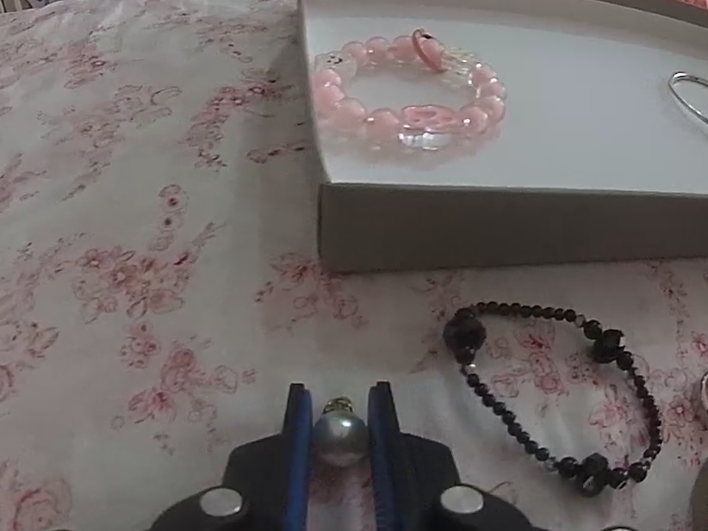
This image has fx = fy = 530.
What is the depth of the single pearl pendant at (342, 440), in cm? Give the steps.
Real span ~ 1.5 cm
Opposite edges: (325, 405), (354, 463)
Span in pixels = sqrt((354 - 325)**2 + (463 - 405)**2) = 65 px
Distance from the camera = focal length * real span / span in pixels = 530 * 1.5 / 65 = 12.2 cm
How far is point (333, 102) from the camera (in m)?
0.19
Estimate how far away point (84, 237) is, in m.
0.16
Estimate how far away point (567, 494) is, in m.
0.12
